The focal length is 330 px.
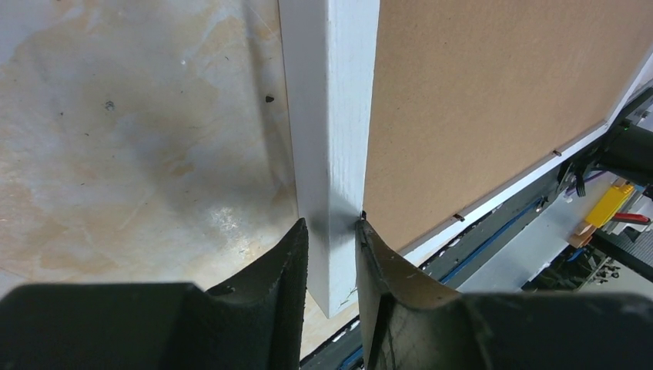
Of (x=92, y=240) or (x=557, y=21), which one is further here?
(x=557, y=21)

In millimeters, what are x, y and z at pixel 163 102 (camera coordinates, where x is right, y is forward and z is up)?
(-49, 96, 24)

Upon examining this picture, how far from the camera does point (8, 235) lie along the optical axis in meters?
0.091

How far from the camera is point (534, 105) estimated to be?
235mm

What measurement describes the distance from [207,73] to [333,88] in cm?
3.8

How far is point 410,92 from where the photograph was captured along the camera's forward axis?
0.144 meters

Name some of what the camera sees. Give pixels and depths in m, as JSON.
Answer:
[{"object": "board", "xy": [493, 101], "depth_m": 0.195}, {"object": "white moulding", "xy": [329, 116], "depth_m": 0.103}]

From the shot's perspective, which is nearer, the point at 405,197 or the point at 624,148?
the point at 405,197

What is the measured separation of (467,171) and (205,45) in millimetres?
187

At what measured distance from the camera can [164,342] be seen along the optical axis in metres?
0.030

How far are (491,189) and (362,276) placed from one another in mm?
206

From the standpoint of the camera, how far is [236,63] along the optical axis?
4.01 inches

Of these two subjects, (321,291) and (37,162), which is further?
(321,291)

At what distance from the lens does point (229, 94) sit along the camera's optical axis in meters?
0.106

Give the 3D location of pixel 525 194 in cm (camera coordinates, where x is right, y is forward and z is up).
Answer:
(21.5, 36.7, -1.1)

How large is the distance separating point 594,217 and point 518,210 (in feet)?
1.783

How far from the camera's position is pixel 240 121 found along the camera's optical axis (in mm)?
114

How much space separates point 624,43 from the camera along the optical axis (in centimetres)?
26.9
